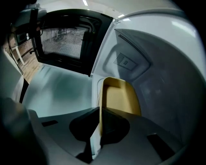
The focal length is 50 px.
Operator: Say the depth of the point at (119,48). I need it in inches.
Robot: 5.3 inches.
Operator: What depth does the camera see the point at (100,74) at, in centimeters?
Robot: 24.3 centimeters.
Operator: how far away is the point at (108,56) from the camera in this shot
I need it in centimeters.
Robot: 16.1 centimeters.
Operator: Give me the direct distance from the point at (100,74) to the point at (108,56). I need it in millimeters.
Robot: 103 millimeters.
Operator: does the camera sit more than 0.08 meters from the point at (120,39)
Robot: Yes.
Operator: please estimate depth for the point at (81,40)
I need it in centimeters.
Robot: 13.0 centimeters.
